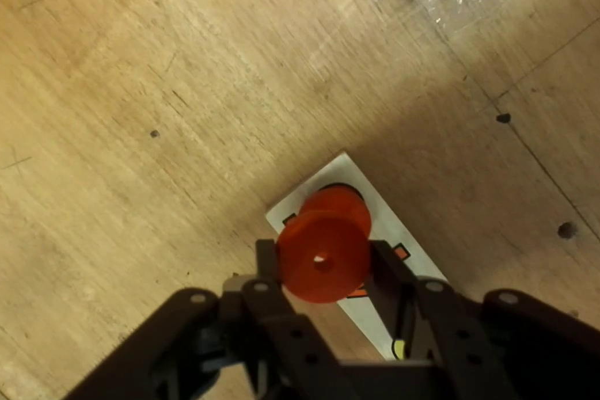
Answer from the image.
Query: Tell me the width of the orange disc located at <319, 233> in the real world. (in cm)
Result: 3.5 centimetres.
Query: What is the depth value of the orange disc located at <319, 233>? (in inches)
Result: 6.1 inches.
